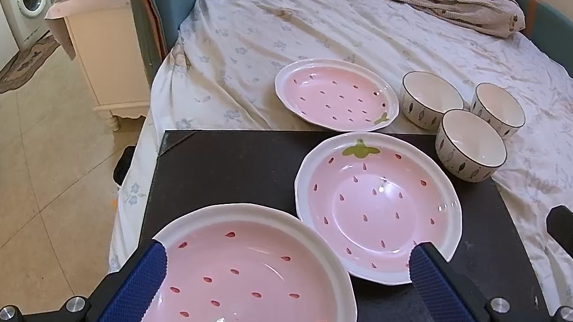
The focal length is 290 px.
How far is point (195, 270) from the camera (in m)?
0.25
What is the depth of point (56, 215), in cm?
75.3
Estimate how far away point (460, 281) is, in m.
0.07
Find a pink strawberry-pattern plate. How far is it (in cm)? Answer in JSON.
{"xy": [332, 94], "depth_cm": 47.4}
